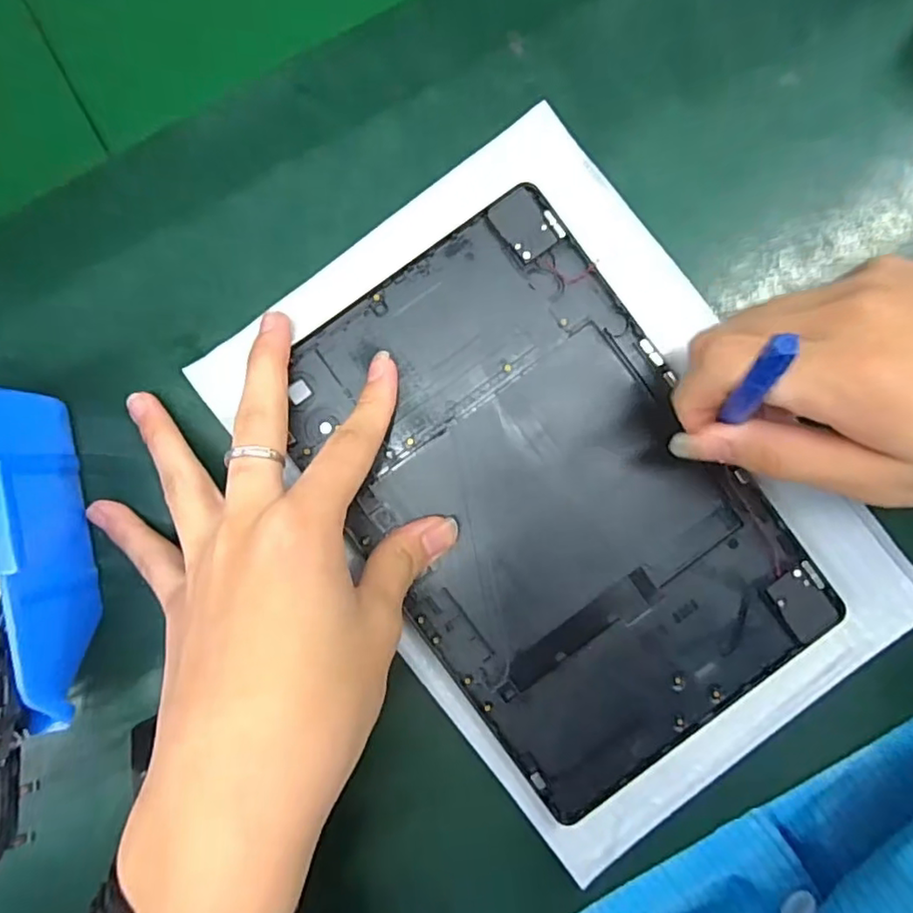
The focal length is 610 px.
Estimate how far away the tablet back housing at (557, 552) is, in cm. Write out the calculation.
Opposite edges: (380, 283), (710, 722)
Real span ≈ 24.2 cm
Span in pixels = sqrt((710 - 380)^2 + (722 - 283)^2) = 549 px
Depth = focal length * real span / span in pixels = 610 * 24.2 / 549 = 26.9 cm
